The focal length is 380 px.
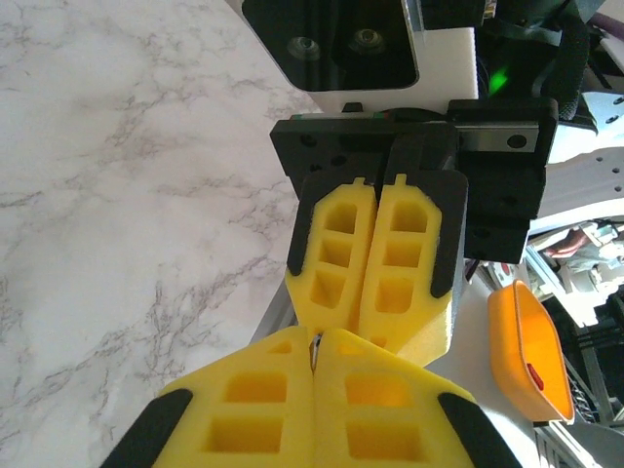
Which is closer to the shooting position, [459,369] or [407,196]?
[407,196]

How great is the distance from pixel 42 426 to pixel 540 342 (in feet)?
2.68

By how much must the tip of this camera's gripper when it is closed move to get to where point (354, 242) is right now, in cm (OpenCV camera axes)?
(1.3, -2.7, 2.6)

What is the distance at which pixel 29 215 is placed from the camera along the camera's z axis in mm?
273

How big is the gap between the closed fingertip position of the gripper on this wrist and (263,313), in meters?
0.29

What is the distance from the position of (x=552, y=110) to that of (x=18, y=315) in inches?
12.11

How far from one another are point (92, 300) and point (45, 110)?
6.62 inches

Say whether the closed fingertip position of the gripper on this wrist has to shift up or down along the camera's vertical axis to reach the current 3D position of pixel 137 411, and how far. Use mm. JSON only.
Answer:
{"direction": "down", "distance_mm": 96}

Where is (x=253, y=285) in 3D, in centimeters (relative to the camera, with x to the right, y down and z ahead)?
(-5.7, 5.3, 38.5)

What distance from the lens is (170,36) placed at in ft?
1.53

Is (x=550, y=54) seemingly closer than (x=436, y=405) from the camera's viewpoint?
No

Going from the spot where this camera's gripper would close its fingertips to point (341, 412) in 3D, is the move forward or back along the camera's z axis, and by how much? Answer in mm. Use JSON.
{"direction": "back", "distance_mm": 37}

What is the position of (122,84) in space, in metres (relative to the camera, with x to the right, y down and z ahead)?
(-0.191, -0.150, 0.383)

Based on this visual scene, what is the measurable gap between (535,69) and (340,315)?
0.543ft

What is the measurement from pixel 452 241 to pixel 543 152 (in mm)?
55

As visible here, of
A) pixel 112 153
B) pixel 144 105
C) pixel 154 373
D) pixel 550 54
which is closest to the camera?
pixel 550 54

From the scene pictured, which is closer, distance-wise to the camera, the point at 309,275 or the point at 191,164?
the point at 309,275

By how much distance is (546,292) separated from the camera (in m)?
1.18

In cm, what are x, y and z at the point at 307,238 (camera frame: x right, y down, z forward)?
(-0.1, 0.2, 12.7)

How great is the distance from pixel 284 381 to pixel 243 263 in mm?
325

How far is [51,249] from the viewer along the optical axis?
0.897 feet

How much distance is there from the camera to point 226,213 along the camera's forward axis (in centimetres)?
40.3

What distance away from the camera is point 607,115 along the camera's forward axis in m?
0.22

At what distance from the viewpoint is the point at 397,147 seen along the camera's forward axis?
0.413ft

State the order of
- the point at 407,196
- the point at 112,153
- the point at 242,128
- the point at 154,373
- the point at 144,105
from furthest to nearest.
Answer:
1. the point at 242,128
2. the point at 144,105
3. the point at 112,153
4. the point at 154,373
5. the point at 407,196

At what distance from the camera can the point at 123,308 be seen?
0.29 metres

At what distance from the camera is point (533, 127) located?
0.410 ft
